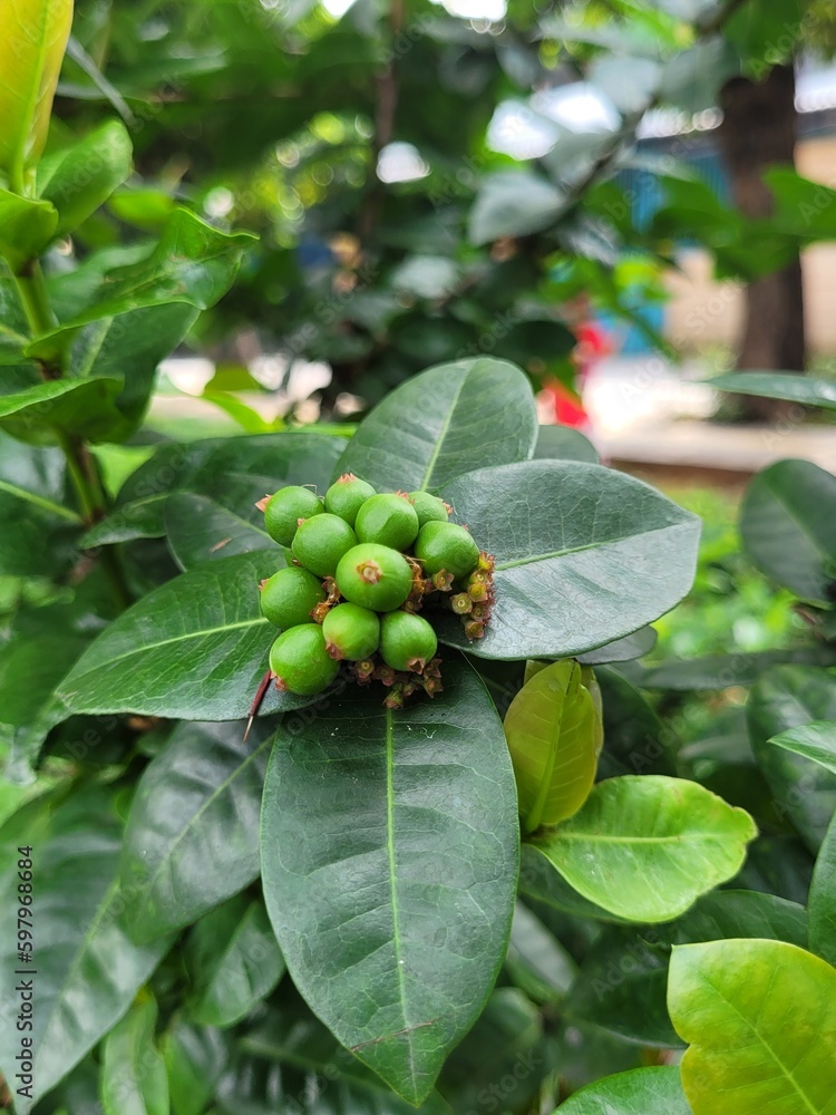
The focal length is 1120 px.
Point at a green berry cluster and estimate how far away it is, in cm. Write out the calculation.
Location: (366, 587)
Edge pixels: (263, 613), (486, 555)
Span in pixels = √((486 − 263)² + (613 − 555)²) = 230 px
Physical span ≈ 3.3 cm
Distance from the camera = focal length × physical span ÷ span in pixels = 1120 × 3.3 ÷ 230 = 16.1 cm
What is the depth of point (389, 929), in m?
0.15
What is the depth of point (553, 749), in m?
0.17
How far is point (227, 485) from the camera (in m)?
0.20
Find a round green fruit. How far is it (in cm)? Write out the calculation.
Location: (375, 578)
Edge pixels: (337, 566), (411, 588)
Span in pixels = √((411 − 337)² + (588 − 566)²) = 77 px
Physical span ≈ 1.1 cm
Distance from the camera = focal length × physical span ÷ span in pixels = 1120 × 1.1 ÷ 77 = 16.0 cm
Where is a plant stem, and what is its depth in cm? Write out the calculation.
Location: (65, 440)
Edge pixels: (25, 267), (122, 608)
Span in pixels = √((122 − 25)² + (608 − 267)²) = 355 px
Physical span ≈ 6.7 cm
Distance from the camera = focal length × physical span ÷ span in pixels = 1120 × 6.7 ÷ 355 = 21.1 cm
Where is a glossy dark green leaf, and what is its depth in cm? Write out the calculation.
Location: (395, 871)
Edge pixels: (391, 1085), (448, 660)
Span in pixels = √((448 − 391)² + (1085 − 660)²) = 429 px
Physical span ≈ 5.9 cm
Distance from the camera = focal length × physical span ÷ span in pixels = 1120 × 5.9 ÷ 429 = 15.4 cm
